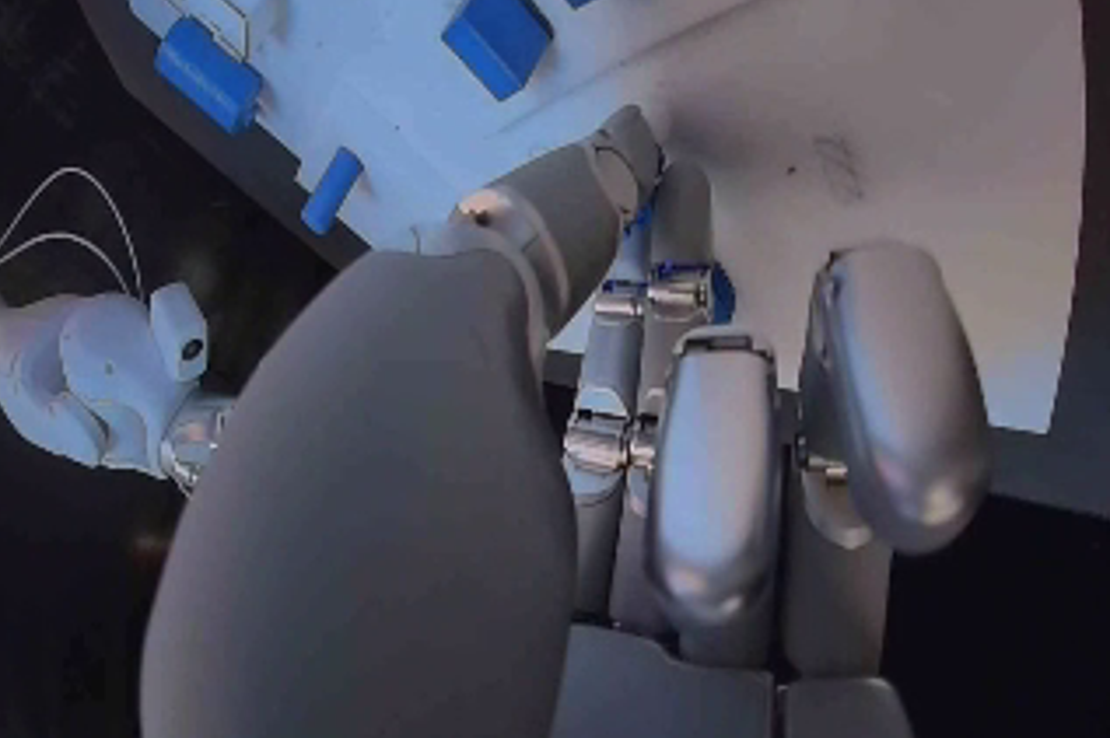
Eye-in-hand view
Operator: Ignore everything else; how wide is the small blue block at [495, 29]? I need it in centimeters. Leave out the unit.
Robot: 2.1
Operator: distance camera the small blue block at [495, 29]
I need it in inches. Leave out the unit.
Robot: 4.0
